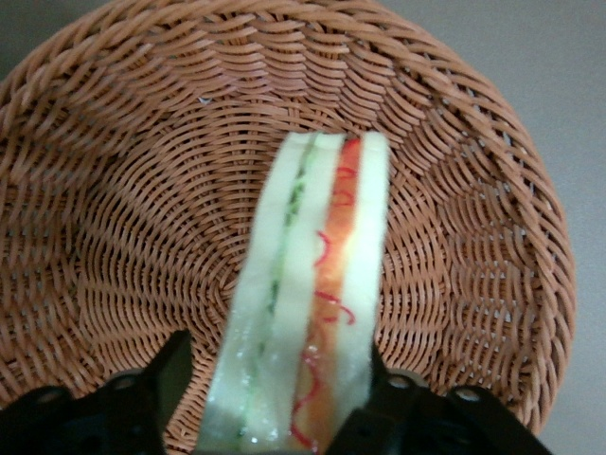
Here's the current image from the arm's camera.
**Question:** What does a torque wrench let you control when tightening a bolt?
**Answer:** How much torque is applied

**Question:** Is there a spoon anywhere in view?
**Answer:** No, there is no spoon in view.

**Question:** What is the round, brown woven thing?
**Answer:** A wicker-style basket

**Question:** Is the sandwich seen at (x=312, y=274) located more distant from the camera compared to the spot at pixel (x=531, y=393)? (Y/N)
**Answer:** N

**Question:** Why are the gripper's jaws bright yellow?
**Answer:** The gripper's jaws aren't yellow; they are black.

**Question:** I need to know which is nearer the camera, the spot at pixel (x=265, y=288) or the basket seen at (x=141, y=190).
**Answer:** spot at pixel (x=265, y=288)

